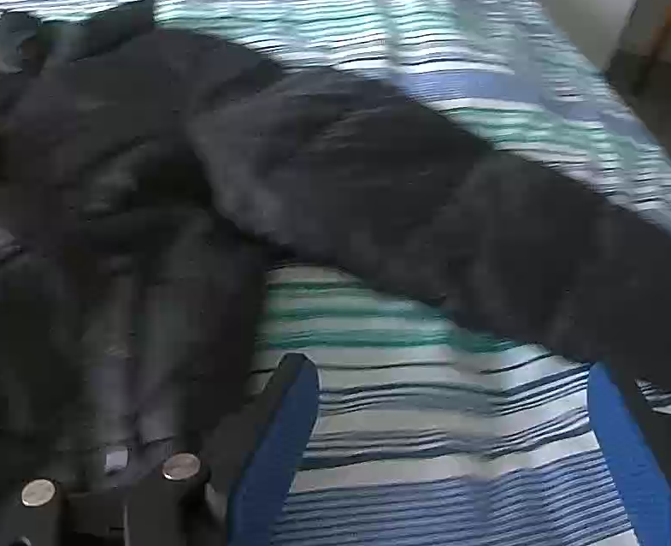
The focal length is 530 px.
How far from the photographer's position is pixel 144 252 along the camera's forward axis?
0.283 m

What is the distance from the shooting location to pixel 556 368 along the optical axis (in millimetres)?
295

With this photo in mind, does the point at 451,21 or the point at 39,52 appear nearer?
the point at 39,52

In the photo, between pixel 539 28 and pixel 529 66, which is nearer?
pixel 529 66

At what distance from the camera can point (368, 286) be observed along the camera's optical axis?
329 millimetres

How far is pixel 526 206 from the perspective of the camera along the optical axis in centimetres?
35.6

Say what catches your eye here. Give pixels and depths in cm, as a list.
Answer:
- black puffer jacket (58, 177): 32.5 cm
- striped bedcover (443, 493): 23.0 cm

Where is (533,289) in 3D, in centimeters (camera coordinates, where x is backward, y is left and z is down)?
(-31.0, -12.2, 1.2)

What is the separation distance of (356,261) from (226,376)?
0.125 meters

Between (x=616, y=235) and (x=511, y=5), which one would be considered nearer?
(x=616, y=235)

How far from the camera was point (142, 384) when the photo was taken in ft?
0.701

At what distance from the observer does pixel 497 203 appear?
357 mm

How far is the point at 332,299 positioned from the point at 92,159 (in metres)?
0.199

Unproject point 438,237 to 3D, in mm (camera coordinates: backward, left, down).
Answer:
(-335, -66, -23)

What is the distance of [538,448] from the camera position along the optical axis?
0.837 feet

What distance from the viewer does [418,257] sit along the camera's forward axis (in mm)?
325

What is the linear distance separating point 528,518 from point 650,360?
0.136 m

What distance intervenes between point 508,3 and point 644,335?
759mm
